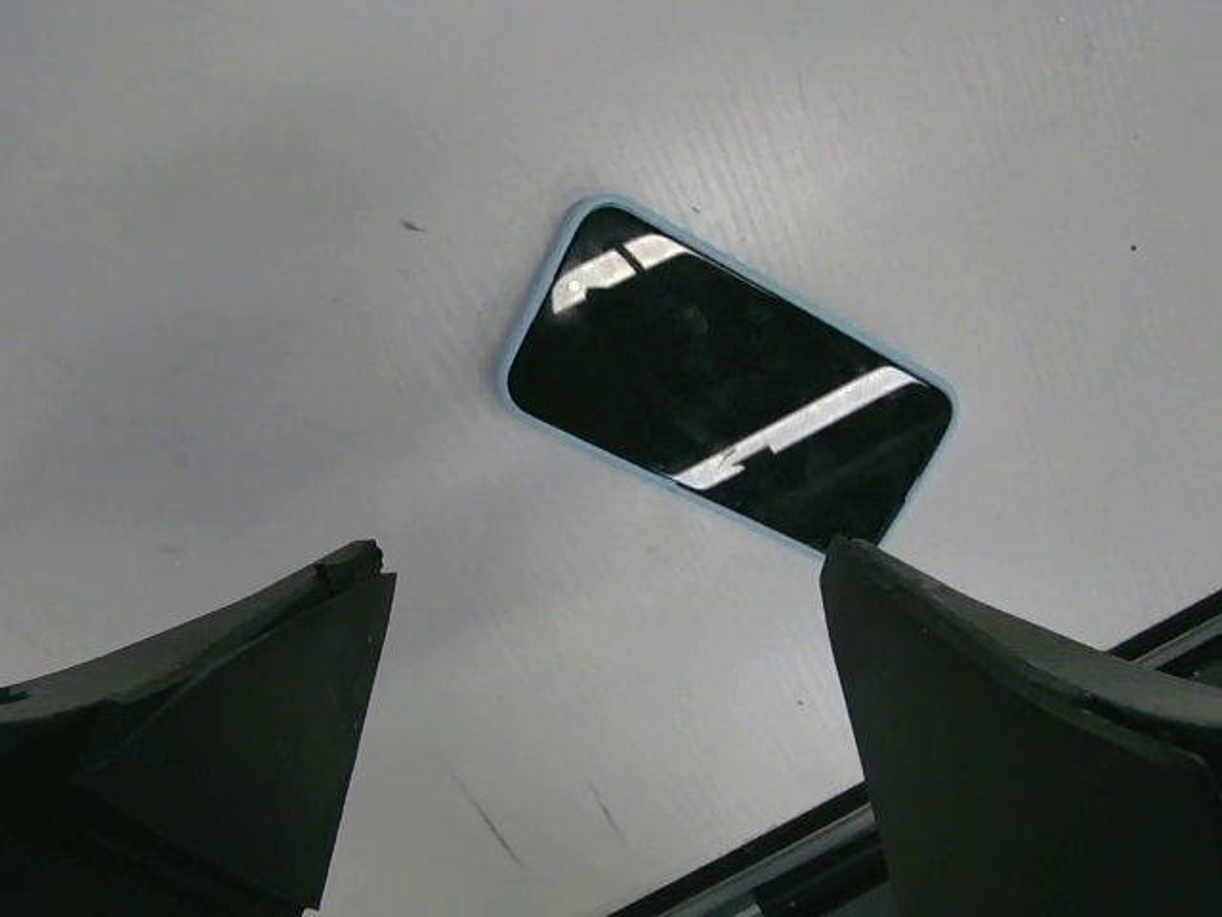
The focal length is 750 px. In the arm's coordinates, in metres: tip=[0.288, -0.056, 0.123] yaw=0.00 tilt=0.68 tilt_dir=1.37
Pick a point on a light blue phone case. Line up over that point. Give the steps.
Light blue phone case: pixel (575, 218)
Where the gripper would land: (568, 451)
Error right in the picture ≈ 0.003 m
Error up in the picture ≈ 0.074 m
Picture right, in the arm's axes = (cos(yaw), sin(yaw)) = (cos(0.00), sin(0.00)) = (1.000, 0.000)
Picture up, in the arm's axes = (-sin(yaw), cos(yaw)) = (0.000, 1.000)
Move = error right · picture right + error up · picture up = 0.003 · (1.000, 0.000) + 0.074 · (0.000, 1.000) = (0.003, 0.074) m
Goal = tip + move = (0.288, -0.056) + (0.003, 0.074) = (0.291, 0.018) m
Distance to move = √(0.003² + 0.074²) = 0.074 m
Lined up to begin with (within 0.02 m)? 0.074 ≥ 0.02, so no
